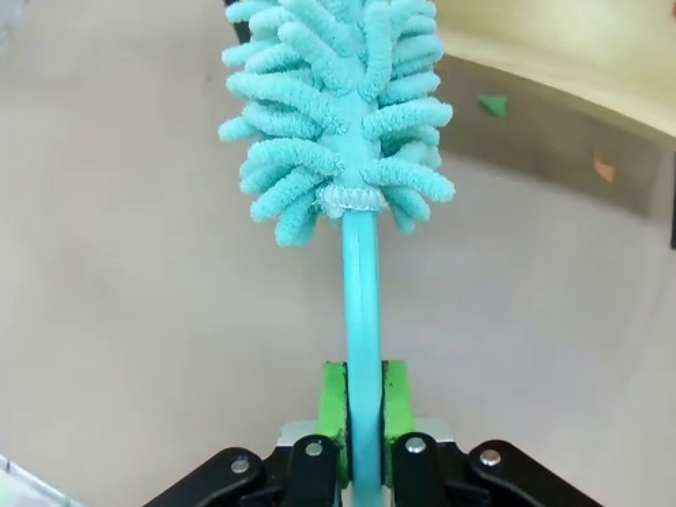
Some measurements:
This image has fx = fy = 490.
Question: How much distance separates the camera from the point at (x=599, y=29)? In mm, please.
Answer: 267 mm

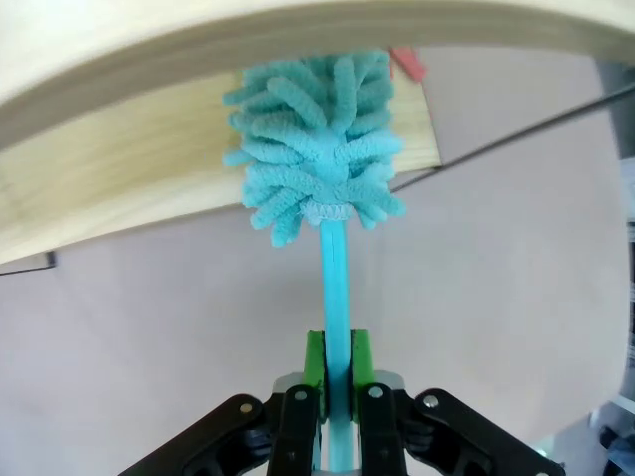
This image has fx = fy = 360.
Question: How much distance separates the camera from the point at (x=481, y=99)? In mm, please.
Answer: 387 mm

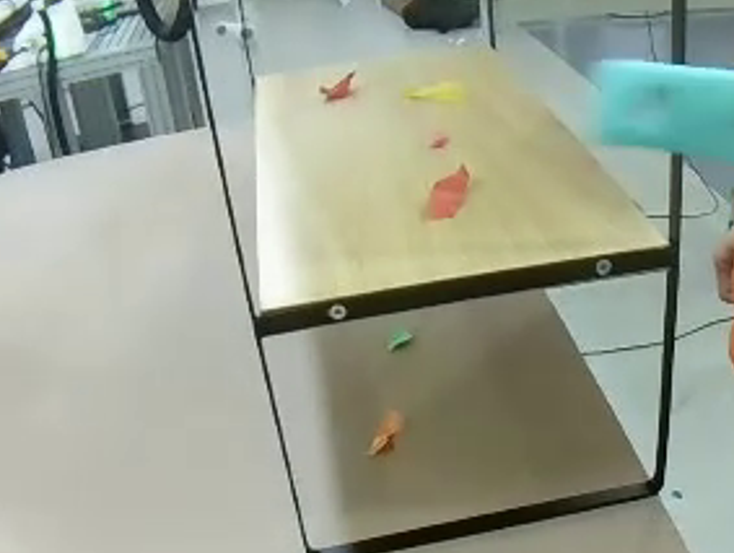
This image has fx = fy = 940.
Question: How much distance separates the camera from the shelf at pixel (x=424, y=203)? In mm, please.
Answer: 511 mm

